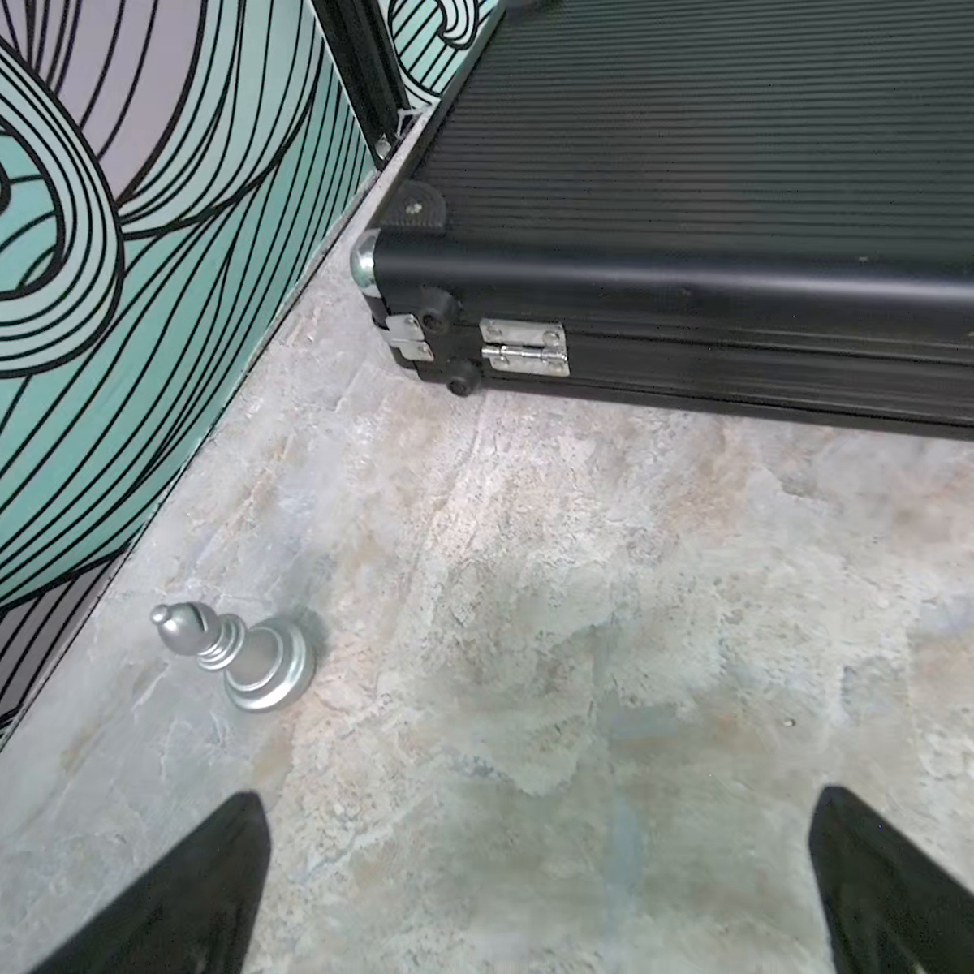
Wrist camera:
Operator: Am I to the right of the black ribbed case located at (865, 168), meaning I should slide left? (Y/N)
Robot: N
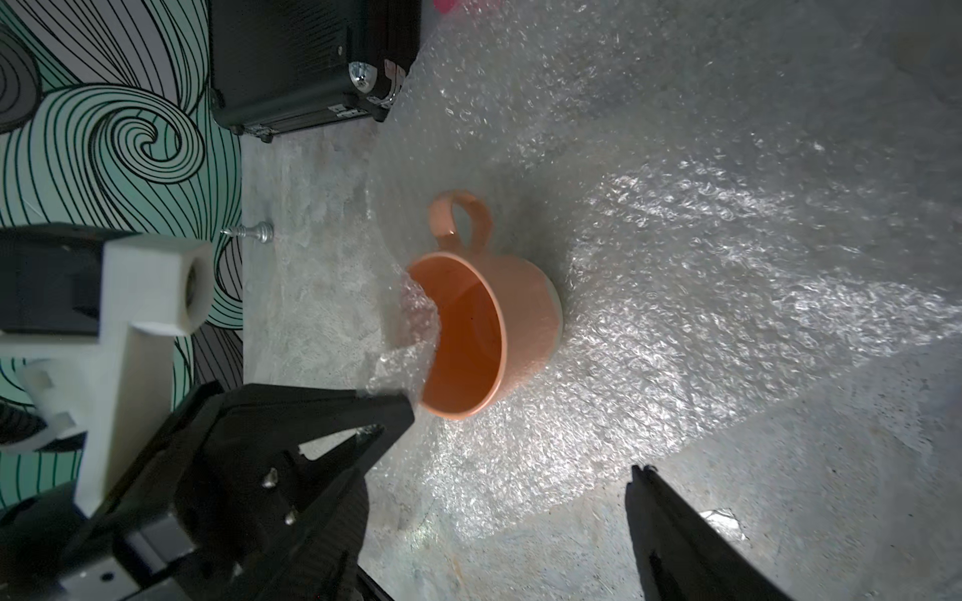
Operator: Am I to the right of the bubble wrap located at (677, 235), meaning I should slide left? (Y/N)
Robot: N
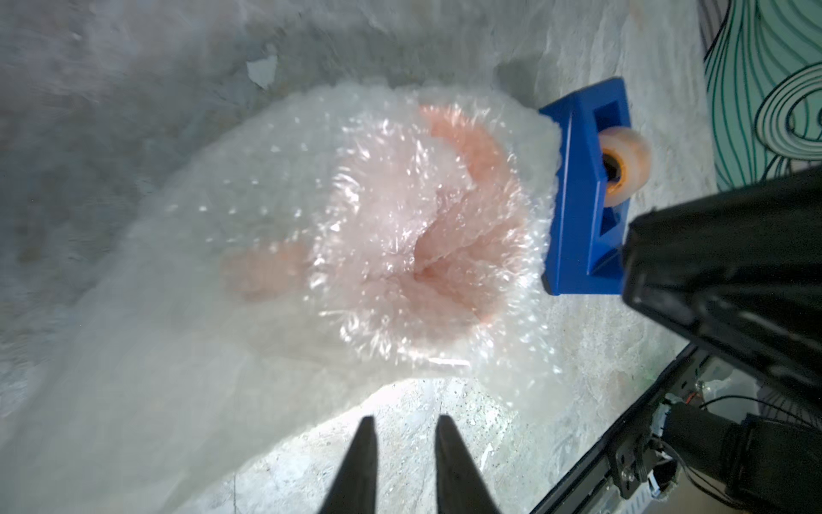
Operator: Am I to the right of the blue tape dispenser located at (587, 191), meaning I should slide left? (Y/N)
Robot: N
